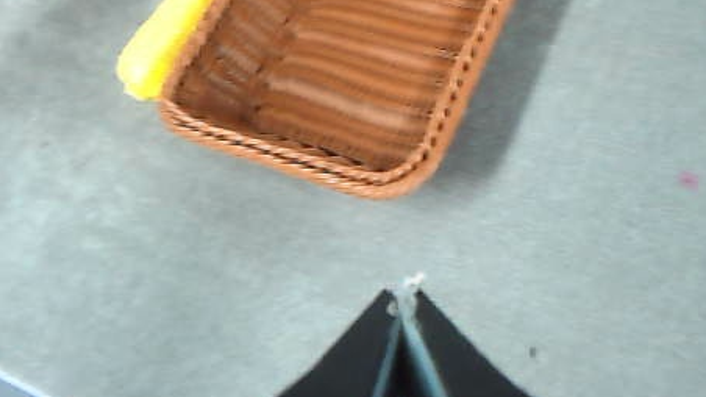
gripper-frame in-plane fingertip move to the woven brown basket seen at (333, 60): left: 5.4 cm and down: 3.7 cm
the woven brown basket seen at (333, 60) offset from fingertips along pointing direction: 38.0 cm
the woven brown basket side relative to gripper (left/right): left
